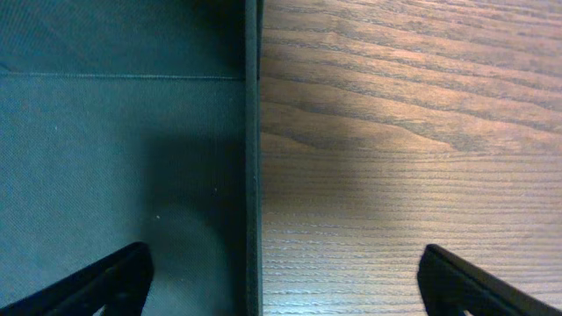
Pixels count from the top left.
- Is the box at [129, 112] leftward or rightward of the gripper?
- left
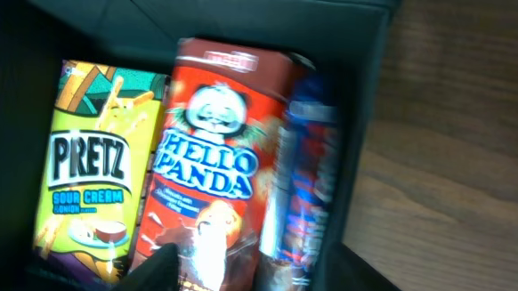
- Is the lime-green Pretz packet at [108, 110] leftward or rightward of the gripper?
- left
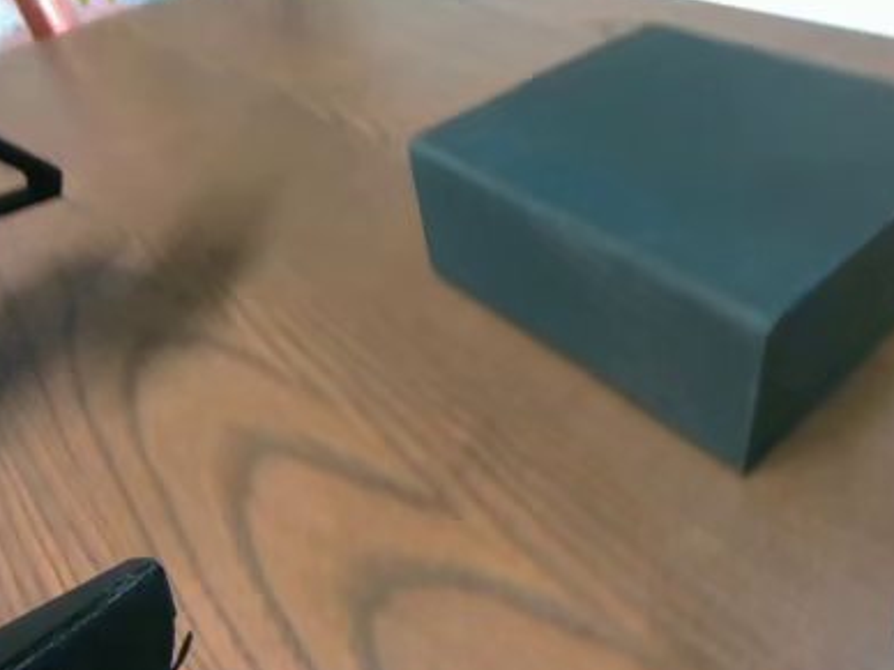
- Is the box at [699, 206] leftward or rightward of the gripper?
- right
